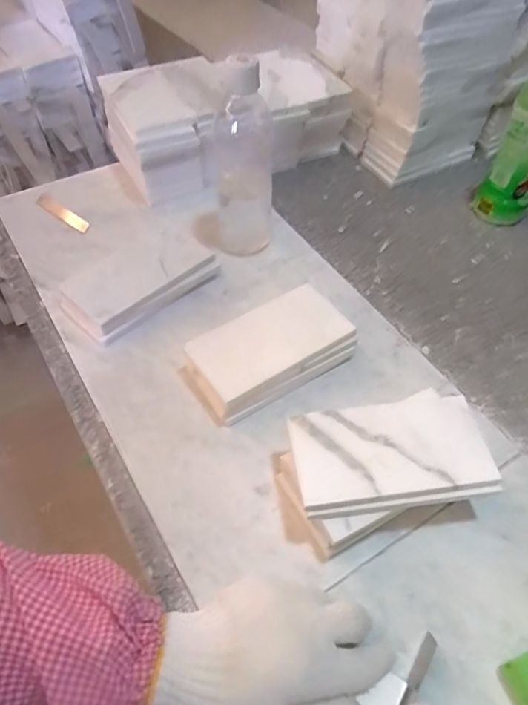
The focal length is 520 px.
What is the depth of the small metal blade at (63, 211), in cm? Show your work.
Opposite edges: (38, 197), (87, 230)
Real size ≈ 7.4 cm
Apparent size = sqrt((87 - 38)^2 + (230 - 197)^2) = 59 px
Distance from the camera = focal length * real size / apparent size = 520 * 7.4 / 59 = 65.2 cm
